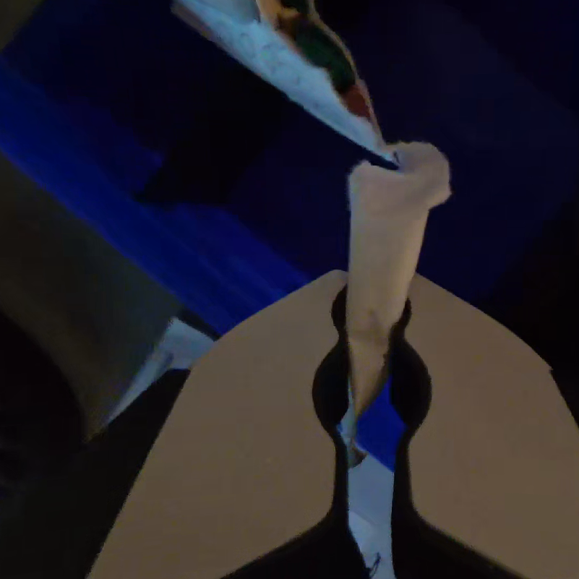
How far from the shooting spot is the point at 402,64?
24.9 centimetres

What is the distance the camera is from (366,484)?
0.257 metres

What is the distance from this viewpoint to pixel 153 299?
0.892 ft

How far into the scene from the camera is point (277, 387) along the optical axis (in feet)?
0.299

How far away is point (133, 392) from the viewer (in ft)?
0.896

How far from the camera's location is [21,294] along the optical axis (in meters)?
0.280

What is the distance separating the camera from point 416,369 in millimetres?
93

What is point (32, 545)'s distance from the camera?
0.235 ft

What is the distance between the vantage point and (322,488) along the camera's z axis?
0.073 metres
